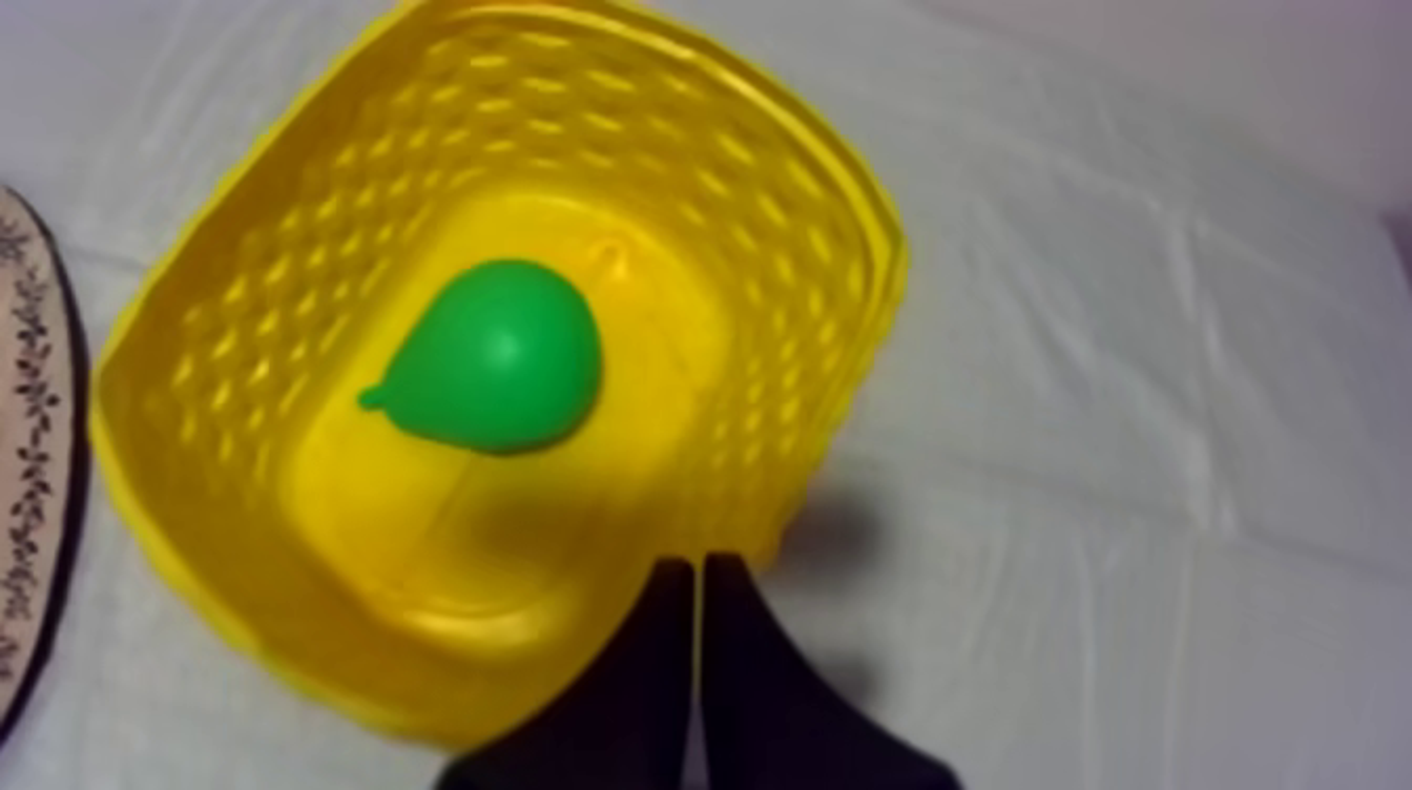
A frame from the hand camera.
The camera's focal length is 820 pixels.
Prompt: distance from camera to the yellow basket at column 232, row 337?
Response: 215 mm.

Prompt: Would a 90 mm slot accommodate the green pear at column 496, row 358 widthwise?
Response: yep

